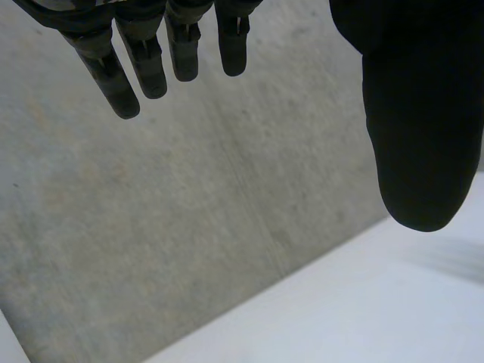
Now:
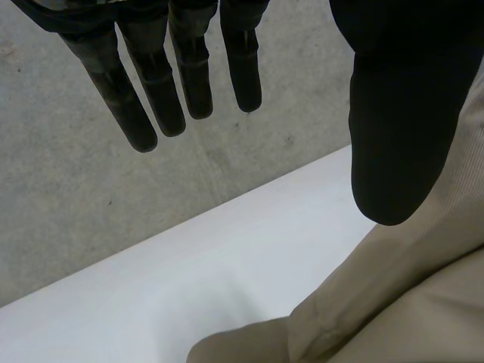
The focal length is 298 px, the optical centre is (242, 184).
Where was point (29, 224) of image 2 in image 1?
[133, 306]
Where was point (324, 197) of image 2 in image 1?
[383, 278]
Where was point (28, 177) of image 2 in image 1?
[133, 268]
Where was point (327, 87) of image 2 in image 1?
[370, 164]
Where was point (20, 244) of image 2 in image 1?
[127, 324]
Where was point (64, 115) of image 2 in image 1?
[159, 215]
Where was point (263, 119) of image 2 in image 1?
[317, 199]
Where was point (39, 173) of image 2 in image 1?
[141, 264]
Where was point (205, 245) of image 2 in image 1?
[283, 324]
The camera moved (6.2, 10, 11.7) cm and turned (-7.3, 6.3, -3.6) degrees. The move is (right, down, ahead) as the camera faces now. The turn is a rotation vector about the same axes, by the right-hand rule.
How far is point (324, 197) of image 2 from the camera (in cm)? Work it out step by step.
Same point in image 1: (383, 278)
Lens distortion: small
Corrected for the turn = (383, 278) rotated by (7.3, -6.3, 3.6) degrees = (337, 242)
Parallax in y = 242 − 197 = 45 px
Pixels from centre = 242 − 184 = 58 px
Depth = (focal length × move down − pixels from centre × move ahead) ÷ parallax = (298 × 10 − 58 × 11.7) ÷ 45 = (2980 − 678.6) ÷ 45 = 2301.4 ÷ 45 = 51.1 cm
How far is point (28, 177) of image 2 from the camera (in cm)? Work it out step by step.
Same point in image 1: (133, 268)
Lens distortion: small
Corrected for the turn = (133, 268) rotated by (7.3, -6.3, 3.6) degrees = (94, 223)
Parallax in x = 94 − 28 = 66 px
Pixels from centre = 94 − 242 = -148 px
Depth = (focal length × move right − pixels from centre × move ahead) ÷ parallax = (298 × 6.2 − (-148) × 11.7) ÷ 66 = (1847.6 − (-1731.6)) ÷ 66 = 3579.2 ÷ 66 = 54.2 cm
